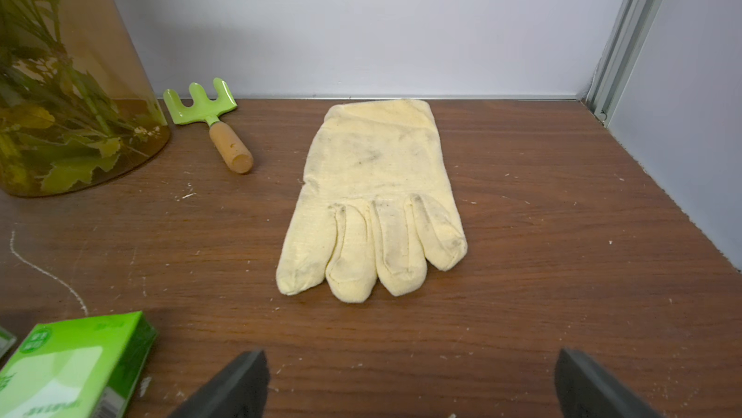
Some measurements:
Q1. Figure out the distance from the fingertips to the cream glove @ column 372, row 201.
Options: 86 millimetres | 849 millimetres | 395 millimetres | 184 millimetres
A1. 184 millimetres

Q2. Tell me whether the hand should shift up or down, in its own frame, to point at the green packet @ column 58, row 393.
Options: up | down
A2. down

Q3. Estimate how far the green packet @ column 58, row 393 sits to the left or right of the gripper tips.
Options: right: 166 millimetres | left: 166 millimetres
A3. left: 166 millimetres

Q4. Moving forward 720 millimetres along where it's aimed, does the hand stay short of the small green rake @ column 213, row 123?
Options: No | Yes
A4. No

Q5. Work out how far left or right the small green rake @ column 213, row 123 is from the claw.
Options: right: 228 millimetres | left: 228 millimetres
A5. left: 228 millimetres

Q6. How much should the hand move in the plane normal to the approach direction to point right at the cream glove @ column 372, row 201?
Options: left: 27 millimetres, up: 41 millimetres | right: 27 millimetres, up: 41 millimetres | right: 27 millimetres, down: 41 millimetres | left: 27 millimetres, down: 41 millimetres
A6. left: 27 millimetres, down: 41 millimetres

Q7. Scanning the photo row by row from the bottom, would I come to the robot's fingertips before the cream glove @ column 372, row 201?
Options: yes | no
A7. yes

